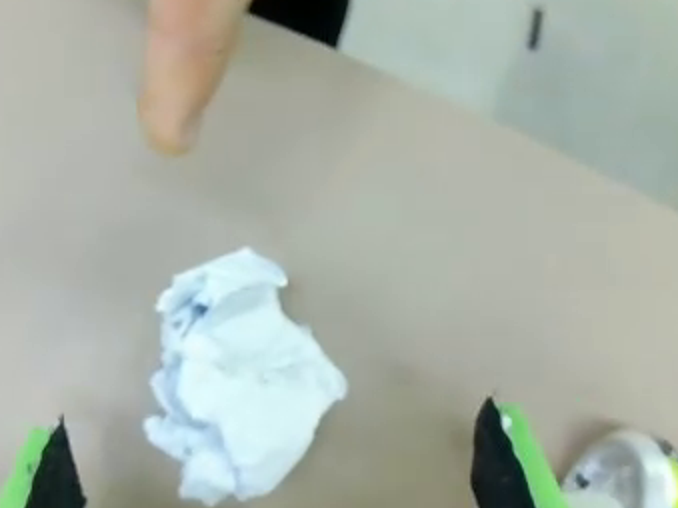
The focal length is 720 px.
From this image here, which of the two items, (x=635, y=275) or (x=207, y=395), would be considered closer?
(x=207, y=395)

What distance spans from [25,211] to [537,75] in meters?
1.196

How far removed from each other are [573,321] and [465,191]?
0.170ft

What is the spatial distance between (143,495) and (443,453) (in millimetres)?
85

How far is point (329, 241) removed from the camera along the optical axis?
8.26 inches

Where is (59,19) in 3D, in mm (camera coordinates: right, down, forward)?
(-87, -74, 210)

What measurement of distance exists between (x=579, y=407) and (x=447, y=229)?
6.8 cm

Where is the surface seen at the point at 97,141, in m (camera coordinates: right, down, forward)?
(-0.070, -0.033, 0.205)

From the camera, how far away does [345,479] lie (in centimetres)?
19.7

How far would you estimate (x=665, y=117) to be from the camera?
4.260 feet

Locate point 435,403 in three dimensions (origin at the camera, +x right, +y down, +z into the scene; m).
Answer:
(0.028, 0.042, 0.205)

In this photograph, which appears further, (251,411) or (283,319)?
(283,319)

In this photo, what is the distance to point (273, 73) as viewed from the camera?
0.713 feet

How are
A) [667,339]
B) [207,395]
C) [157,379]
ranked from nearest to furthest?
1. [207,395]
2. [157,379]
3. [667,339]

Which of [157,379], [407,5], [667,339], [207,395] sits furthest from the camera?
[407,5]

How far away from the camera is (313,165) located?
21.4 centimetres

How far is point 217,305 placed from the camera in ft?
0.558

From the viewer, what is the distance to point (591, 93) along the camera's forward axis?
4.184ft

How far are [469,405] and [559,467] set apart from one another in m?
0.035

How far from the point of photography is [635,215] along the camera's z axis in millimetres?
228

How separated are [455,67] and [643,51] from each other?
410mm

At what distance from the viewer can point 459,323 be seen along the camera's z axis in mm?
211

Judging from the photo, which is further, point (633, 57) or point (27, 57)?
point (633, 57)
